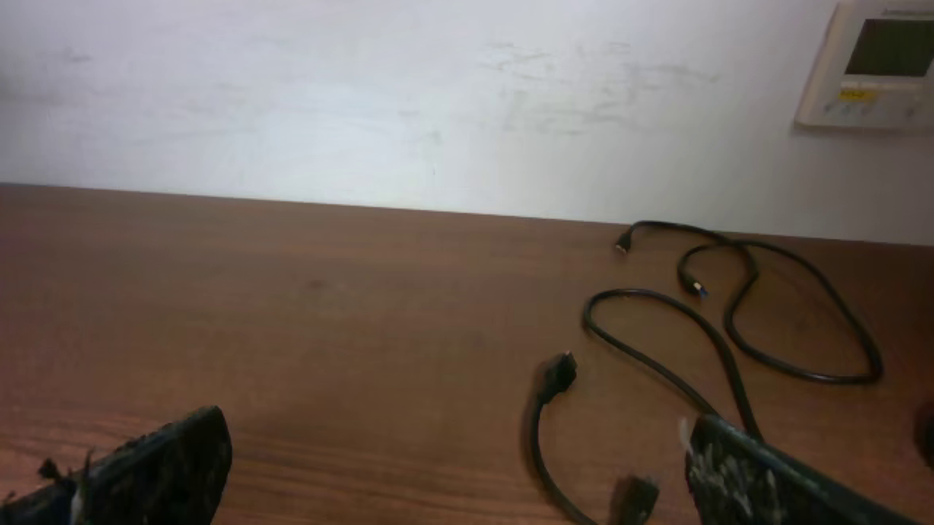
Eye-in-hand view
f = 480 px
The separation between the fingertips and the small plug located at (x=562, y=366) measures 10.9 in.
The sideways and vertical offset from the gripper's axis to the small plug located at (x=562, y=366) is 2.9 in right and 5.9 in down.
